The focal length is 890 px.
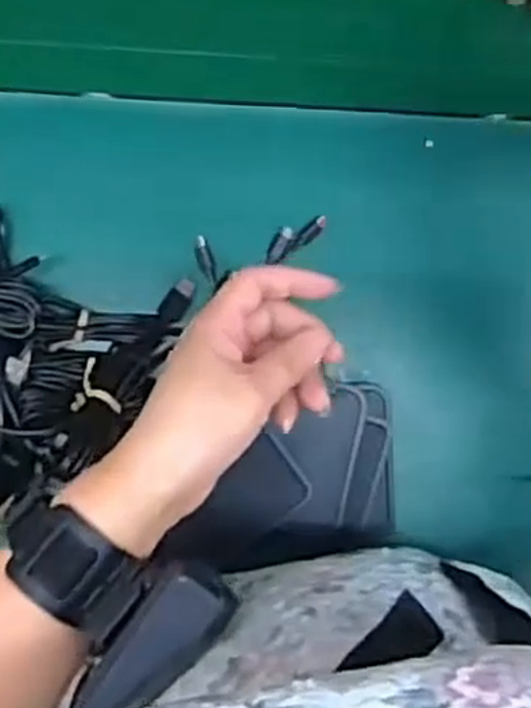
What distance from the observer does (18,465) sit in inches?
21.39

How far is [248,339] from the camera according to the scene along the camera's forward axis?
17.41 inches

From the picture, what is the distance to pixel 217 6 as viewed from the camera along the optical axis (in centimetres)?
73.7

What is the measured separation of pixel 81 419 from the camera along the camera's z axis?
22.07 inches

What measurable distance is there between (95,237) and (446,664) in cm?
42.4

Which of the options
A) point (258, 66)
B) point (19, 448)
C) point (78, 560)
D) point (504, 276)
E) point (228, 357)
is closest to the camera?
point (78, 560)

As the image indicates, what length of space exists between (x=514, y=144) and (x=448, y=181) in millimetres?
53

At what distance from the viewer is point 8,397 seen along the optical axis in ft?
1.746

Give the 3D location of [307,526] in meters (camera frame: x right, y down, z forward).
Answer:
(0.028, 0.107, 0.578)

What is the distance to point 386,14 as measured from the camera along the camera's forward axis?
681 millimetres

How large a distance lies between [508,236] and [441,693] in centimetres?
41.4

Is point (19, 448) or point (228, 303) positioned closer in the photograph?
point (228, 303)

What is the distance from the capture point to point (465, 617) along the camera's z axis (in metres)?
0.414

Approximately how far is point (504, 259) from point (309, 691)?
0.414m

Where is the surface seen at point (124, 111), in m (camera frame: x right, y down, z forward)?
(-0.098, -0.169, 0.606)

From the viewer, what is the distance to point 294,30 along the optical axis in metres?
0.733

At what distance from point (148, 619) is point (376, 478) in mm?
241

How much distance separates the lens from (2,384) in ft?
1.752

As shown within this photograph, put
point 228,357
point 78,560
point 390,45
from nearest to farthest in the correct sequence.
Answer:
point 78,560 → point 228,357 → point 390,45

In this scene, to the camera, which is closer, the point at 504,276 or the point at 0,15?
the point at 504,276

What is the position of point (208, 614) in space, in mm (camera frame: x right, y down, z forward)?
(-22, 104, 377)

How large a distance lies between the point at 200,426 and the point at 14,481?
0.205m
